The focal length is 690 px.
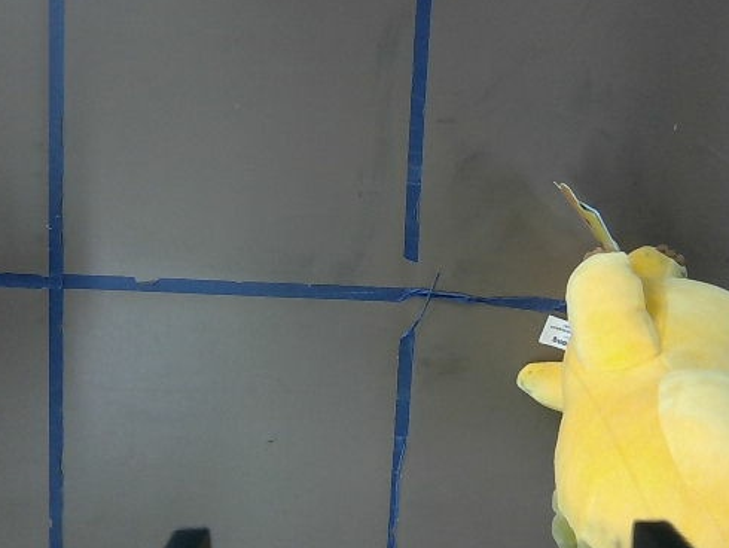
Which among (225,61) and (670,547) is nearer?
(670,547)

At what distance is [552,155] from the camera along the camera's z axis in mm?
474

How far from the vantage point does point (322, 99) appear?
0.470 m

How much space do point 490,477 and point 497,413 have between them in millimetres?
47

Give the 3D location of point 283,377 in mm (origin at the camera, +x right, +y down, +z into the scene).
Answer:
(-57, 73, 483)

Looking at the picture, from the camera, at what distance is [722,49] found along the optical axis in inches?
18.50

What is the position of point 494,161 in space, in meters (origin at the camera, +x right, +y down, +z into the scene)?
(0.089, -0.077, 0.474)

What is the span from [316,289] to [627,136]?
0.778 feet

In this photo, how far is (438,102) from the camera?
0.471 metres

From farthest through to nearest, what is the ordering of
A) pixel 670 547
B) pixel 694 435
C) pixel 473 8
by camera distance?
pixel 473 8 → pixel 694 435 → pixel 670 547

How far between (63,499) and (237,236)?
0.743ft

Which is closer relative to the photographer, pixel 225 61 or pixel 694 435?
pixel 694 435

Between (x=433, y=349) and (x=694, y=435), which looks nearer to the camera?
(x=694, y=435)

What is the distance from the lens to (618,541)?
304 mm

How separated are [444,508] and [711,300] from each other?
0.781ft

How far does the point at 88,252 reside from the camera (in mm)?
476

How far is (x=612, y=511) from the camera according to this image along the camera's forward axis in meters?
0.308

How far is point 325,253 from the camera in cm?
47.7

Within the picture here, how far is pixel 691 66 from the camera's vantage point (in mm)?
470

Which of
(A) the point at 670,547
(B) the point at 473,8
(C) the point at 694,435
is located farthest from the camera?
(B) the point at 473,8

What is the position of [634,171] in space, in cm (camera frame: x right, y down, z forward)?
(18.5, -7.0, 47.5)

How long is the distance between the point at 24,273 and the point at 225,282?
0.139 metres

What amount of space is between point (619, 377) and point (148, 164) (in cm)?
32.9
